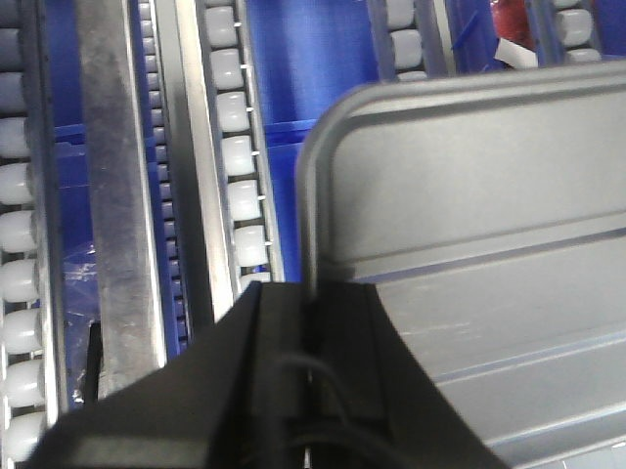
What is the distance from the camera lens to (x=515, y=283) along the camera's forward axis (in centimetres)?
15.5

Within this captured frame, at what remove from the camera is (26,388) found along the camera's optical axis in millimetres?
311

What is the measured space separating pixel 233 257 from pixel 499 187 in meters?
0.220

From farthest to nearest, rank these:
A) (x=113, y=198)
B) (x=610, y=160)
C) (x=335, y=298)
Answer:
(x=113, y=198), (x=610, y=160), (x=335, y=298)

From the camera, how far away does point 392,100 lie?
0.122 metres

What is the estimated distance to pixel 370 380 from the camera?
79 millimetres

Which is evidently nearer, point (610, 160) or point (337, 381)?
point (337, 381)

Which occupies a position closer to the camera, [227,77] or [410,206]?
[410,206]

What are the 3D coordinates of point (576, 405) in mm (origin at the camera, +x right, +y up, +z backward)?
(96, -68, -173)

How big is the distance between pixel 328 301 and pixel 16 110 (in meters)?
0.331

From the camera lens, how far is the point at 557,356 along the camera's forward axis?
6.55 inches

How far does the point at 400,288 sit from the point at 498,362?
0.158ft

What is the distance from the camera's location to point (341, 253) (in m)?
0.132

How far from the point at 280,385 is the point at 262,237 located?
25.9 centimetres

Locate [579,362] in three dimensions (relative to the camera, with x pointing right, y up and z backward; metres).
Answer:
(0.095, -0.051, -0.169)

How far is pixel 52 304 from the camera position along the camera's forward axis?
322 mm

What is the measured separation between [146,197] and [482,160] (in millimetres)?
225

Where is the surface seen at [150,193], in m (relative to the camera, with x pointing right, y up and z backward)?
(-0.095, 0.012, -0.309)

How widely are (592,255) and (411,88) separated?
0.086 meters

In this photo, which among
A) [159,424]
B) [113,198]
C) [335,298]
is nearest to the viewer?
[159,424]

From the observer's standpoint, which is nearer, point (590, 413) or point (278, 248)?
point (590, 413)

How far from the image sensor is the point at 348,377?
3.16 inches

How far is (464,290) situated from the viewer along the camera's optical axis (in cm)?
15.1
